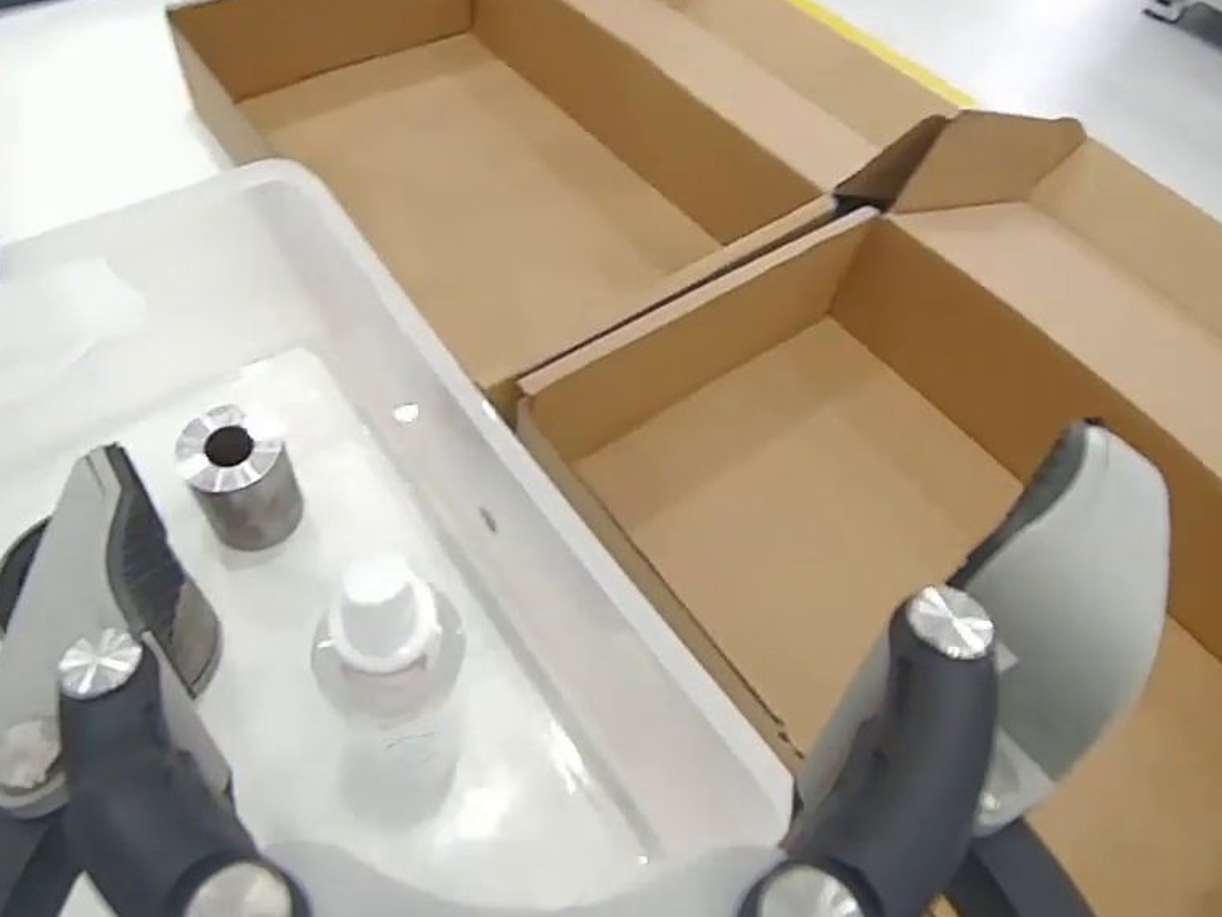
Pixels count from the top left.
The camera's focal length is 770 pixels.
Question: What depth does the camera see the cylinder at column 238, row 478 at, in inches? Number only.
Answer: 10.9

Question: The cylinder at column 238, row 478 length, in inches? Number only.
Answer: 2.4

